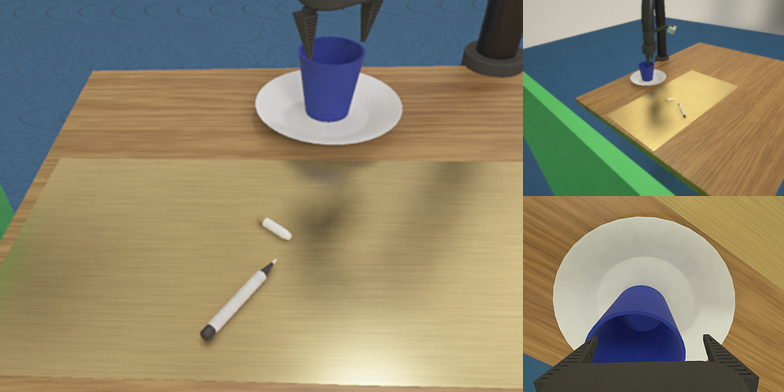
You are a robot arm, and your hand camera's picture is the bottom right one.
Where does the plate sit relative to the end effector, in its frame, along all three axes, in centimetres?
left 0; up 2; forward 10
Measure the sideways offset of the cup from the jaws. I need it in centimetres.
left 2
What is the projected distance from the fingertips to the cup along the approach direction, in centimetres?
9
